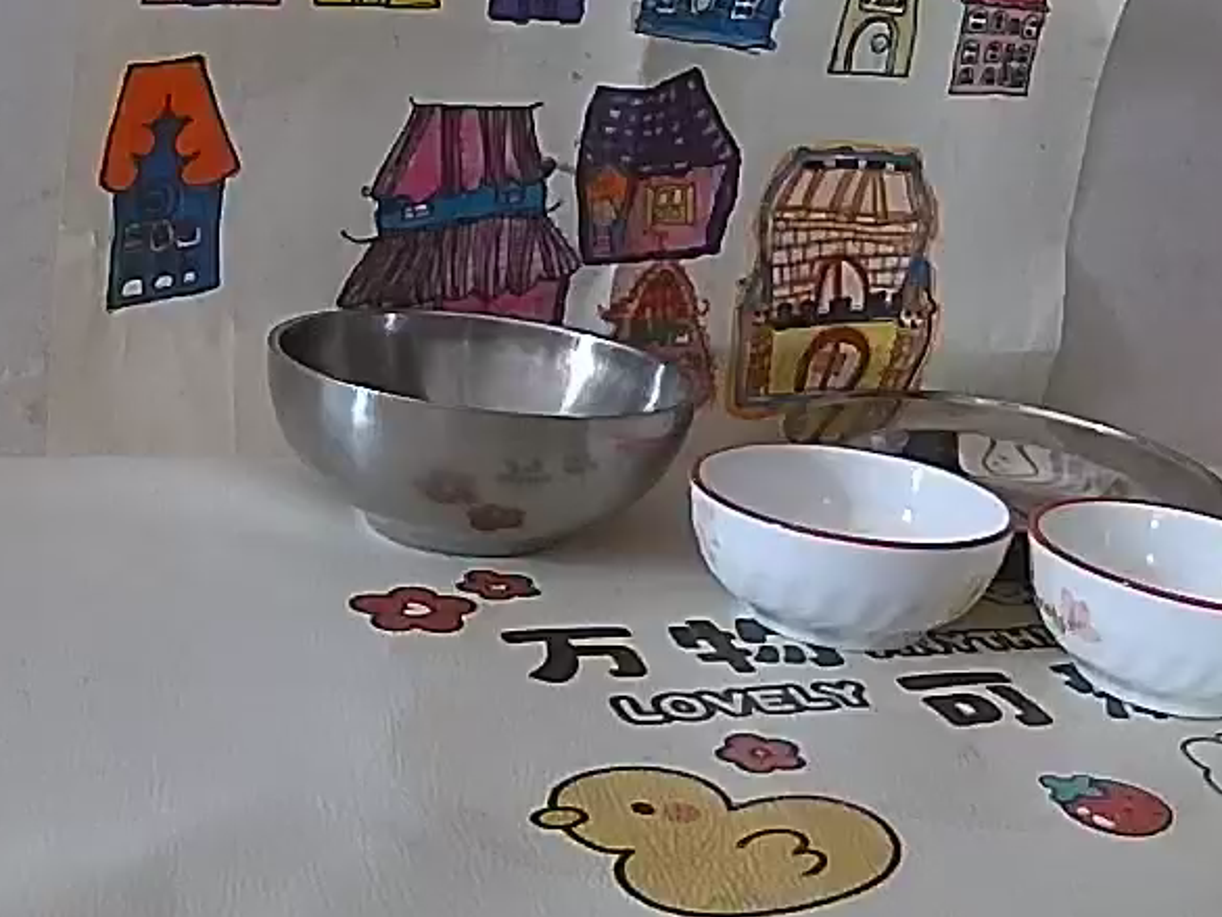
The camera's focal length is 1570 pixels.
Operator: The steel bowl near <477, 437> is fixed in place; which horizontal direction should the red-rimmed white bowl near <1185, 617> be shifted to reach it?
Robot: left
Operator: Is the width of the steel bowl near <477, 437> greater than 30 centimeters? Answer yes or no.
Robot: No.
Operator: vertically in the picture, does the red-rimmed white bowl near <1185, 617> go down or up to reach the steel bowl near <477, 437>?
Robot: up
